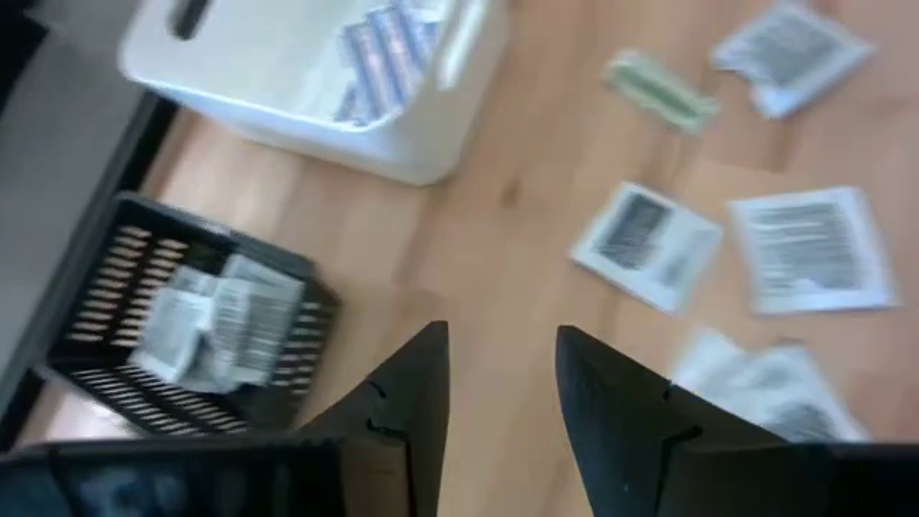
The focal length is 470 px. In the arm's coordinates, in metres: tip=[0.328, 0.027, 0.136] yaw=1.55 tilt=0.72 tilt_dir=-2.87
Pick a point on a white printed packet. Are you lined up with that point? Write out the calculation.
White printed packet: at (649, 243)
Where the gripper would land if lowered vertically: (551, 386)
Offset right in the picture ~ 0.053 m
Offset up in the picture ~ 0.066 m
Picture right, in the arm's axes = (cos(yaw), sin(yaw)) = (cos(1.55), sin(1.55)) = (0.021, 1.000)
Picture up, in the arm's axes = (-sin(yaw), cos(yaw)) = (-1.000, 0.021)
Move = offset right * picture right + offset up * picture up = 0.053 * (0.021, 1.000) + 0.066 * (-1.000, 0.021) = (-0.065, 0.054) m
Goal = tip + move = (0.328, 0.027) + (-0.065, 0.054) = (0.263, 0.081) m
Distance to move = sqrt((-0.065)**2 + 0.054**2) = 0.085 m
Lined up (within 0.02 m)? 0.085 >= 0.02, so no
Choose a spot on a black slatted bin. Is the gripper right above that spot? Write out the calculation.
Black slatted bin: at (174, 239)
Where the gripper would land if lowered vertically: (551, 386)
Offset right in the picture ~ -0.235 m
Offset up in the picture ~ 0.096 m
Picture right, in the arm's axes = (cos(yaw), sin(yaw)) = (cos(1.55), sin(1.55)) = (0.021, 1.000)
Picture up, in the arm's axes = (-sin(yaw), cos(yaw)) = (-1.000, 0.021)
Move = offset right * picture right + offset up * picture up = -0.235 * (0.021, 1.000) + 0.096 * (-1.000, 0.021) = (-0.101, -0.233) m
Goal = tip + move = (0.328, 0.027) + (-0.101, -0.233) = (0.227, -0.206) m
Distance to move = sqrt((-0.101)**2 + (-0.233)**2) = 0.254 m
Lined up (within 0.02 m)? 0.254 >= 0.02, so no
